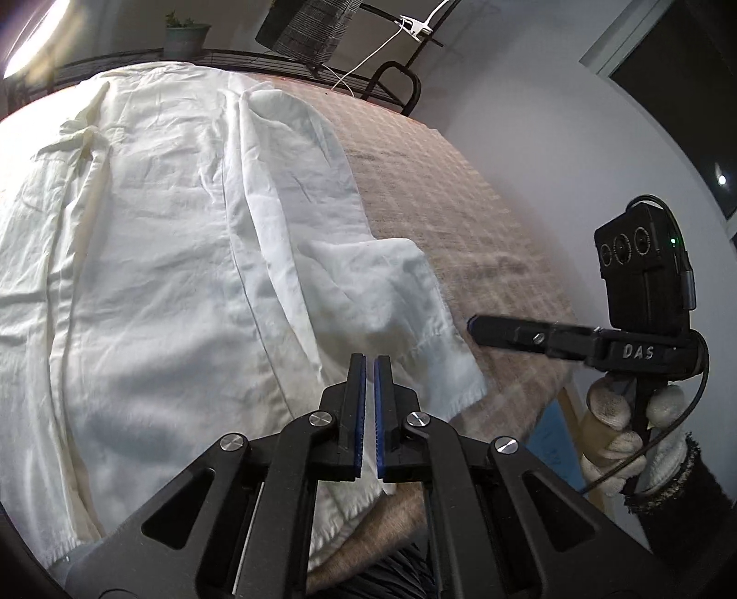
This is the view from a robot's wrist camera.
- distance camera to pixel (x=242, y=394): 134 mm
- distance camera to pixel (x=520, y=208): 993 mm
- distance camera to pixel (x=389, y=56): 1140 mm
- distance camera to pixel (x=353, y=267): 193 mm
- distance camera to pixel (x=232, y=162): 209 mm
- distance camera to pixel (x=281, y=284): 165 mm
